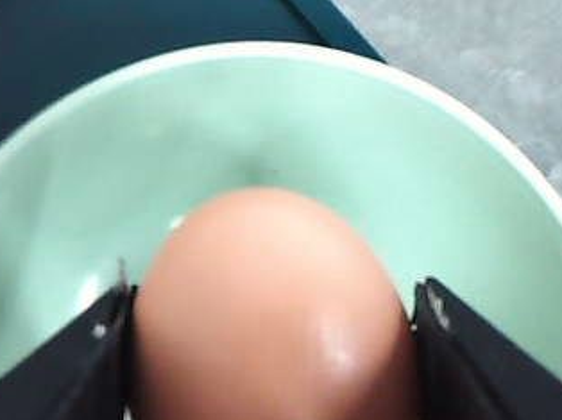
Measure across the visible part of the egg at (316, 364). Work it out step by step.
Actual size ≈ 3.9 cm
Edges: (133, 364), (416, 364)
Apparent size = 416 − 133 = 283 px
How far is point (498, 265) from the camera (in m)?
0.183
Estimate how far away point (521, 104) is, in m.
0.247
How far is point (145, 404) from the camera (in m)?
0.111
